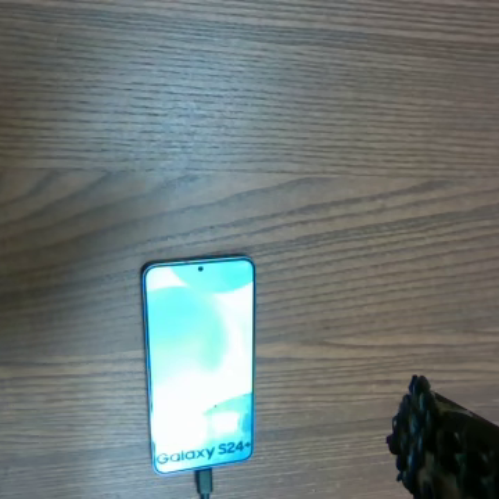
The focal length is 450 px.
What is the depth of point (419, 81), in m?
0.304
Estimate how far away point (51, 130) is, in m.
0.261
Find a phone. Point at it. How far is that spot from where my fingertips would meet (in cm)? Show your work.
Where the fingertips would meet: at (186, 409), depth ≈ 9.5 cm
Phone: at (197, 290), depth ≈ 29.3 cm
Ahead = object depth - fingertip depth = 29.3 - 9.5 = 19.8 cm
Right of the fingertips ≈ 0.5 cm
Down from the fingertips ≈ -0.8 cm
Total distance = √(ahead² + right² + down²) = √(19.8² + 0.5² + (-0.8)²) = 19.8 cm
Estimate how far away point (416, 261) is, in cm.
33.7
